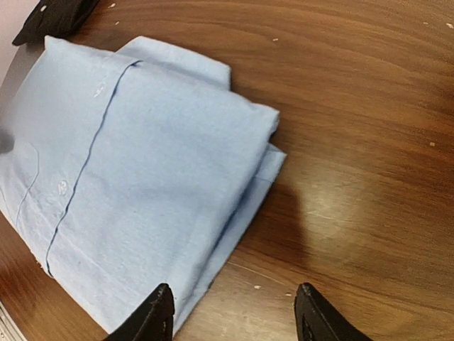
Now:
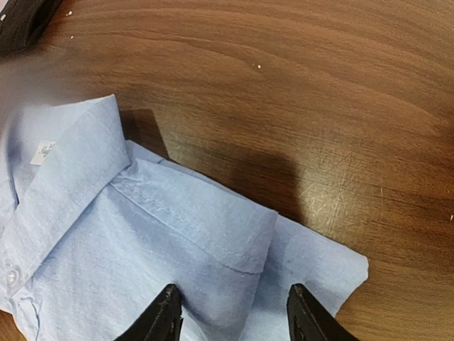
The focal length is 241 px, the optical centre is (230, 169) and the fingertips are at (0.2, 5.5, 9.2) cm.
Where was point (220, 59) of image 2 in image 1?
[245, 35]
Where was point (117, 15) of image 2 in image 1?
[159, 6]
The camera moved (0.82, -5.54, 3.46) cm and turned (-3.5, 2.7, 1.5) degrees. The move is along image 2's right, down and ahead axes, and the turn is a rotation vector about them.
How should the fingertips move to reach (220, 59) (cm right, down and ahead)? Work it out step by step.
In image 1: (245, 35)
Lens distortion: too large to triangulate
Depth ≈ 14.2 cm
Right of the camera ≈ -0.7 cm
Down from the camera ≈ -7.0 cm
From the fingertips = (right, down, depth) - fingertips = (-0.7, -7.0, 14.2) - (0.2, 5.5, 9.2) = (-0.9, -12.5, 5.0) cm
Between the fingers? no
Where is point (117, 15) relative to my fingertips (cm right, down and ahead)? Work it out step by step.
In image 1: (159, 6)
Lens distortion: too large to triangulate
Depth ≈ 17.6 cm
Right of the camera ≈ -10.6 cm
Down from the camera ≈ -14.3 cm
From the fingertips = (right, down, depth) - fingertips = (-10.6, -14.3, 17.6) - (0.2, 5.5, 9.2) = (-10.8, -19.8, 8.4) cm
Between the fingers? no
